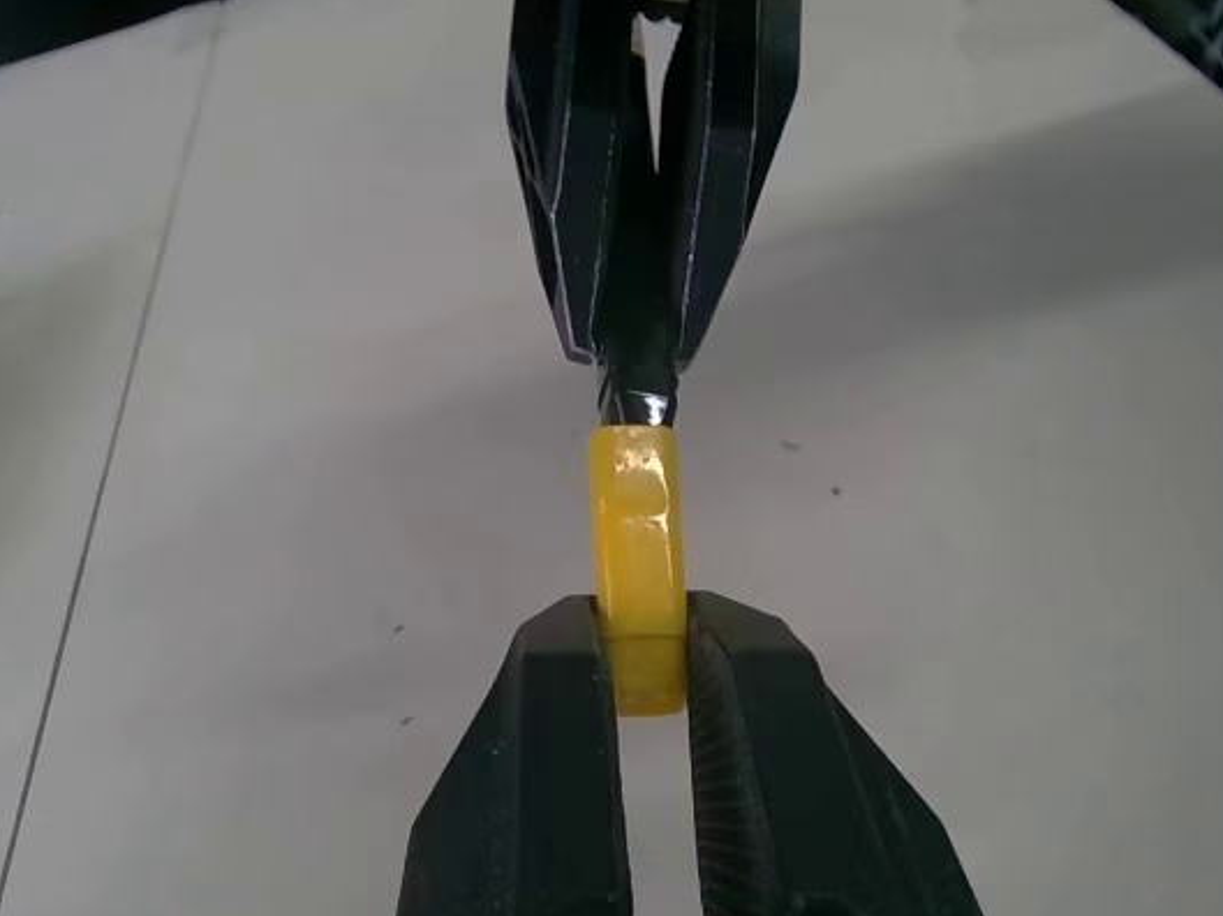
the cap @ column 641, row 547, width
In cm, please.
Around 1.0 cm, I'd say.
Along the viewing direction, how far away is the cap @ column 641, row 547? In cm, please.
Estimated at 10.3 cm.
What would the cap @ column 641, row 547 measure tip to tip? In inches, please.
Approximately 1.4 in.
